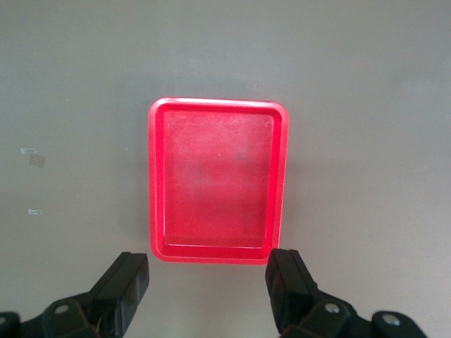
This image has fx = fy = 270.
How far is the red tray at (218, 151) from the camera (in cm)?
54.5
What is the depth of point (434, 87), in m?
0.525
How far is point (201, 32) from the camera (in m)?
0.507
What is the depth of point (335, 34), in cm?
50.7
